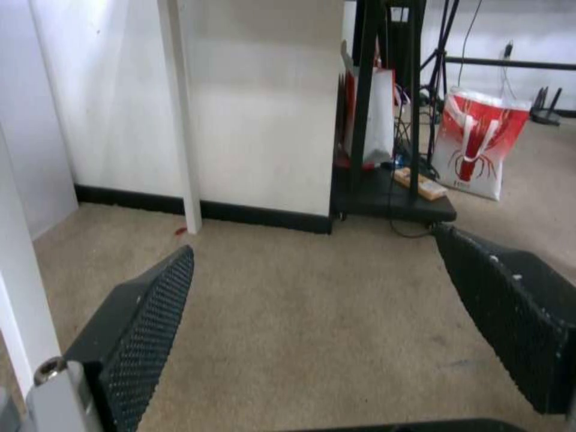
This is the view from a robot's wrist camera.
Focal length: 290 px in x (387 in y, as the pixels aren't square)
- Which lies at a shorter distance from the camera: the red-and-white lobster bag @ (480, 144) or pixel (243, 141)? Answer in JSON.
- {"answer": "pixel (243, 141)"}
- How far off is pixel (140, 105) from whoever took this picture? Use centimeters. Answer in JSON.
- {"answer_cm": 87.8}
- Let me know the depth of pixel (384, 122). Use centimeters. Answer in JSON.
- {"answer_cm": 101.8}
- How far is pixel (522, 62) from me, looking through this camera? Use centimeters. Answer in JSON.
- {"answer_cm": 229.5}
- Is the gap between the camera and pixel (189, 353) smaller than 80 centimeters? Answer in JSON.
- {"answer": true}
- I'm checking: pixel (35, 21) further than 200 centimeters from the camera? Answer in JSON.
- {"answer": false}
